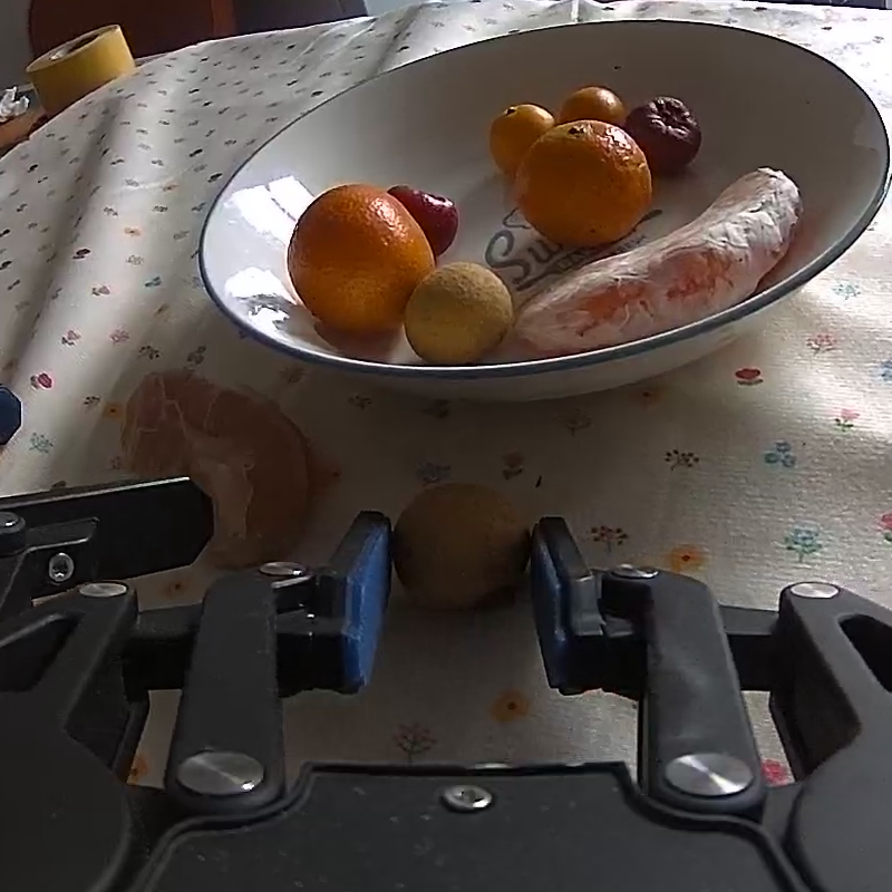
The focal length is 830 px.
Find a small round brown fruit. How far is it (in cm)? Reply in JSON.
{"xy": [667, 129], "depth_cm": 25.7}
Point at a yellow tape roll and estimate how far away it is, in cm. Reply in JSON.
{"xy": [85, 64], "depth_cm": 53.7}
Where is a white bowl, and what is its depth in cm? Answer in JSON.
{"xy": [773, 104], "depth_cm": 25.5}
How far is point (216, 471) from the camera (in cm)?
19.2
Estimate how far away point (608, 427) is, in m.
0.197
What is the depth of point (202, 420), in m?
0.203
